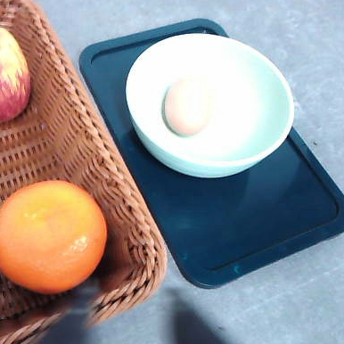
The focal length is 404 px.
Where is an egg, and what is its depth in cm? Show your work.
Pixel: (187, 106)
Opposite edges: (187, 79), (187, 135)
Apparent span = 135 - 79 = 56 px
Physical span: about 5.4 cm
Depth = focal length * physical span / apparent span = 404 * 5.4 / 56 = 39.0 cm
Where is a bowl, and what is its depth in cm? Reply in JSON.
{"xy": [238, 122], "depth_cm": 37.3}
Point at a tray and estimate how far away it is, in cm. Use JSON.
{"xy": [265, 222], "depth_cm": 34.4}
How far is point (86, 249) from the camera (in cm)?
25.3
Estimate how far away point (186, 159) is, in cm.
30.0
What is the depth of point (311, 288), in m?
0.324
